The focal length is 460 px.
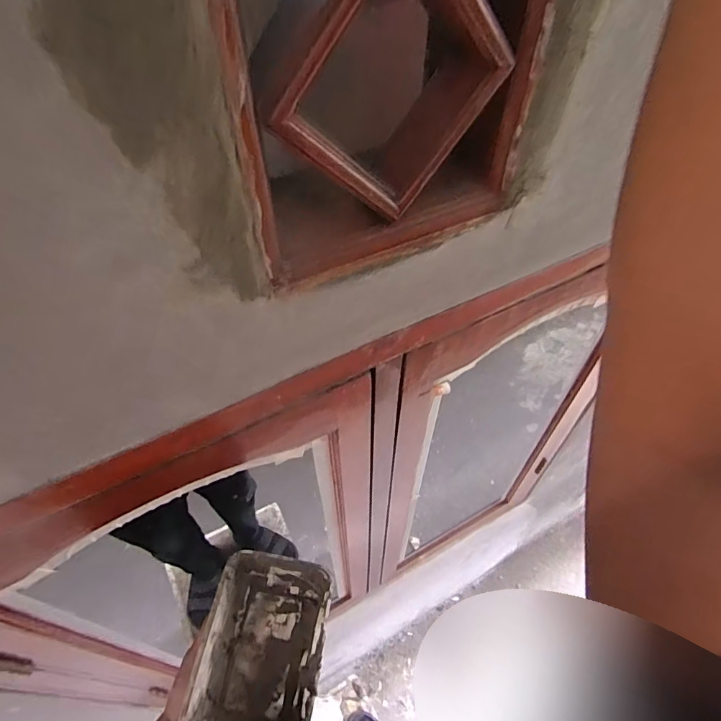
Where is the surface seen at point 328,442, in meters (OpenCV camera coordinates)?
(-0.041, 0.107, 0.588)

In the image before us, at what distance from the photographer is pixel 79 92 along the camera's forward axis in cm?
21.5

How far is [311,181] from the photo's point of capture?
0.416 meters

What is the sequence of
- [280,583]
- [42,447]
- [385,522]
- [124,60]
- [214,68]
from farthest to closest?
[385,522] > [280,583] > [42,447] > [214,68] > [124,60]

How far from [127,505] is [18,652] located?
0.292m

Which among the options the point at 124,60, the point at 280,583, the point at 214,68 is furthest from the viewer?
the point at 280,583

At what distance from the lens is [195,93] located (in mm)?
241

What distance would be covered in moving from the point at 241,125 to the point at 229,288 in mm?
107

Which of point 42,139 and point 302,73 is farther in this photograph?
point 302,73

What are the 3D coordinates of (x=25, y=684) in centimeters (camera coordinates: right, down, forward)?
(-43.1, 41.8, 56.8)

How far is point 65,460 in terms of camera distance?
1.207 feet

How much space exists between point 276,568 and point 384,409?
23.0cm

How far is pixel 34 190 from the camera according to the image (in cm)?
23.1

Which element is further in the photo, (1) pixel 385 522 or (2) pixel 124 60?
(1) pixel 385 522

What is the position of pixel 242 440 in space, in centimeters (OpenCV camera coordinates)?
(-12.5, 8.5, 48.2)

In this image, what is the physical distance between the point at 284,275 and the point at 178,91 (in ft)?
0.477

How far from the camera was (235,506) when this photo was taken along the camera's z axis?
5.147 feet

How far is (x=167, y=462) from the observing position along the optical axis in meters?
0.441

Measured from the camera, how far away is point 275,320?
0.380 metres

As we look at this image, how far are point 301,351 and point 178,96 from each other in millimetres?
229

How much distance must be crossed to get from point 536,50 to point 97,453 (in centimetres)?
45.6

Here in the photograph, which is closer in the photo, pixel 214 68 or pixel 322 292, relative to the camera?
pixel 214 68

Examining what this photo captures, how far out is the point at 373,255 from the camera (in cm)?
38.7
